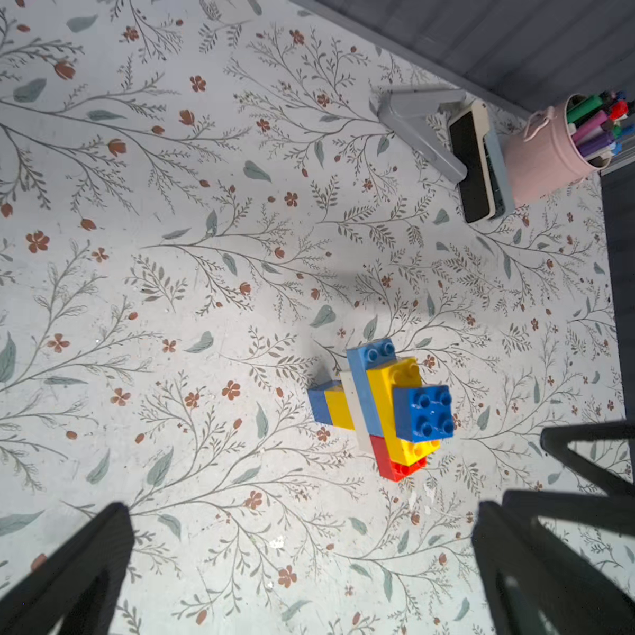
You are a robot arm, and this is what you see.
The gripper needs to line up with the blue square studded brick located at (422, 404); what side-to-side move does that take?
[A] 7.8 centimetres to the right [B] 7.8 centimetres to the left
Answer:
A
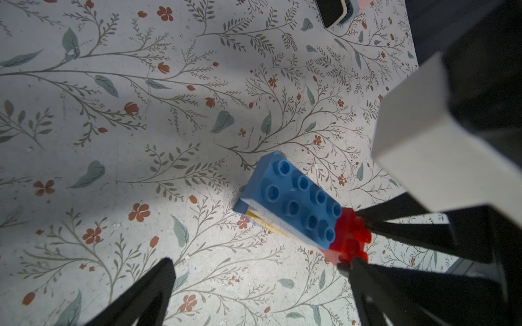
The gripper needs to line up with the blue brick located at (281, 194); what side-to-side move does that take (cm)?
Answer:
1.3 centimetres to the right
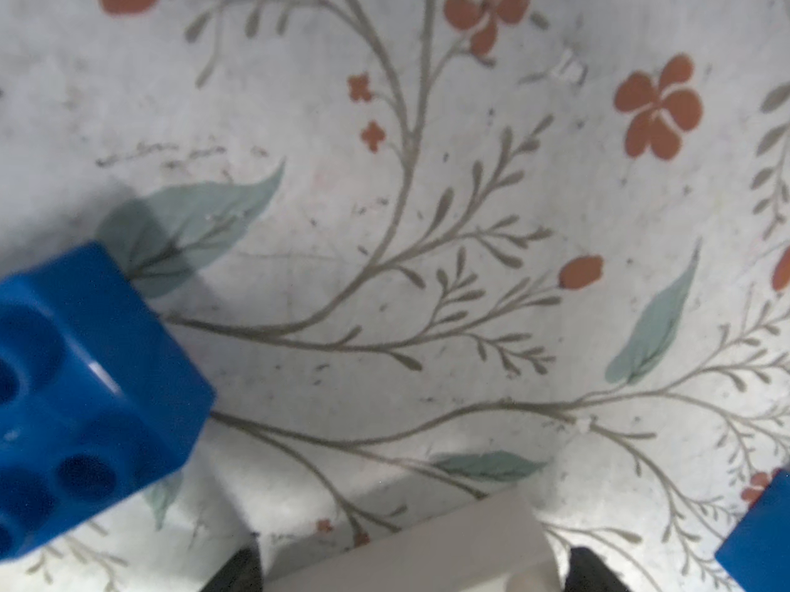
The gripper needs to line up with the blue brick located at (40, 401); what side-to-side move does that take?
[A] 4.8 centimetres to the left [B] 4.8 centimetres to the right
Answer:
A
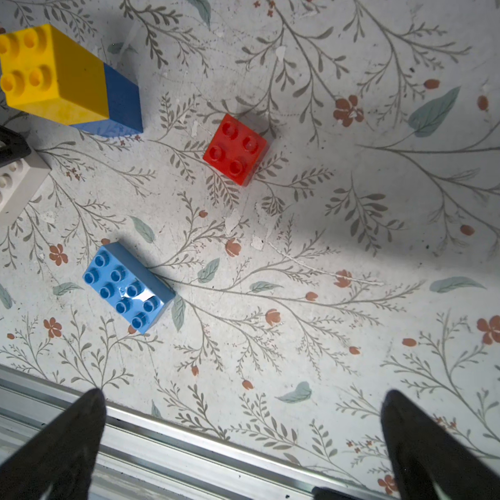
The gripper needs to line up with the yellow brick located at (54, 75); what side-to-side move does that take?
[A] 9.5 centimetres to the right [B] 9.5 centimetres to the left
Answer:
B
